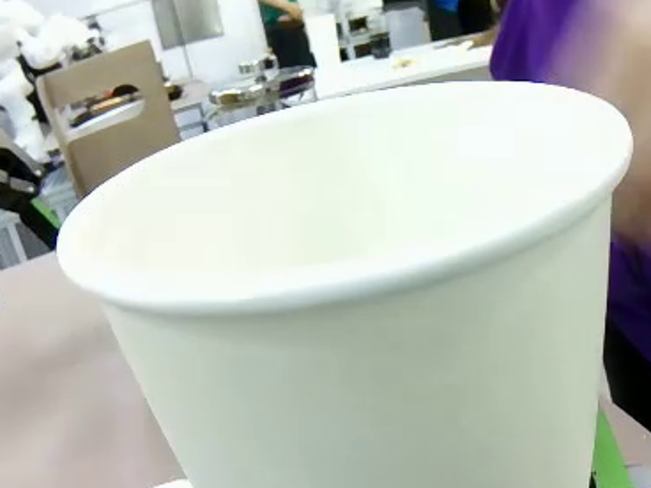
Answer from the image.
(1) camera to the point at x=213, y=48 distance pls
I need it in millimetres.
Solution: From where the picture was taken, the point at x=213, y=48 is about 5501 mm away.
(2) Give an estimate of the distance between the point at x=213, y=48 and the point at x=227, y=312. I need it in millimetres.
Solution: From the point at x=213, y=48 to the point at x=227, y=312 it is 5797 mm.
(3) The point at x=595, y=305 is how far from the camera? I need it in millimetres.
Solution: From the viewpoint of this photo, the point at x=595, y=305 is 76 mm away.
(4) Depth to the point at x=358, y=471, please. I need it in millimetres.
Solution: The camera is separated from the point at x=358, y=471 by 71 mm.
(5) How long would a straight line from the point at x=595, y=305 to the point at x=370, y=435 be? I need it in millimetres.
Solution: From the point at x=595, y=305 to the point at x=370, y=435 it is 33 mm.
